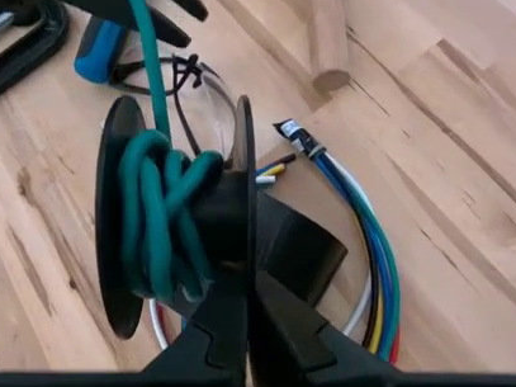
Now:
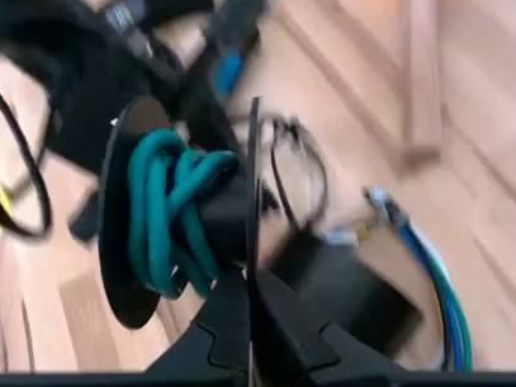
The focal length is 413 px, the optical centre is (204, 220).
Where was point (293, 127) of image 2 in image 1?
[194, 66]
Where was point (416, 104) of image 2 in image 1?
[318, 23]
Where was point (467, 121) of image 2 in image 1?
[372, 37]
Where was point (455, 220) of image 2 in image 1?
[370, 143]
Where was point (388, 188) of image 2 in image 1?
[300, 118]
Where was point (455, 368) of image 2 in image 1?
[384, 296]
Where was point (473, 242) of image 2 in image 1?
[389, 164]
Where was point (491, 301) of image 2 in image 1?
[411, 221]
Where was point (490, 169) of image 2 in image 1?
[398, 85]
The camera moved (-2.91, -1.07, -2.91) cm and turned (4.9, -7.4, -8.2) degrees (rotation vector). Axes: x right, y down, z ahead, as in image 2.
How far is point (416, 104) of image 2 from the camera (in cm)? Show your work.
In image 1: (318, 23)
Lens distortion: small
Without the rotation = (318, 23) rotated by (-4.9, 7.4, 8.2) degrees = (398, 78)
Shift in y = 78 - 104 = -26 px
Pixels from centre = 78 - 220 = -142 px
Depth = (focal length × move down - pixels from centre × move ahead) / shift = (413 × (-1.07) - (-142) × (-2.91)) / (-26) = (-441.91 - 413.22) / (-26) = -855.13 / (-26) = 32.9 cm
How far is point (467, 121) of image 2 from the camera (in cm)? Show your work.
In image 1: (372, 37)
Lens distortion: small
Without the rotation = (372, 37) rotated by (-4.9, 7.4, 8.2) degrees = (455, 97)
Shift in y = 97 - 121 = -24 px
Pixels from centre = 97 - 220 = -123 px
Depth = (focal length × move down - pixels from centre × move ahead) / shift = (413 × (-1.07) - (-123) × (-2.91)) / (-24) = (-441.91 - 357.93) / (-24) = -799.84 / (-24) = 33.3 cm
